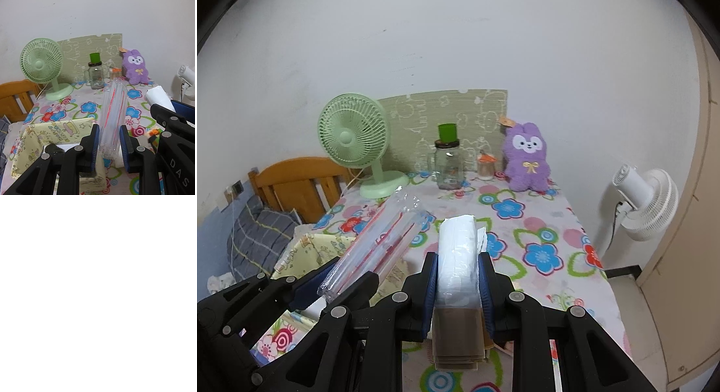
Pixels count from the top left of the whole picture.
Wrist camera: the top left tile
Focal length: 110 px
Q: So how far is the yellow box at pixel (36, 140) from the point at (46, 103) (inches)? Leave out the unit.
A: 11.8
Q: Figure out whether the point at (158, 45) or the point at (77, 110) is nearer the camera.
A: point at (77, 110)
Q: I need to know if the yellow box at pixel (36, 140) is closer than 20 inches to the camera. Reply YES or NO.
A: YES
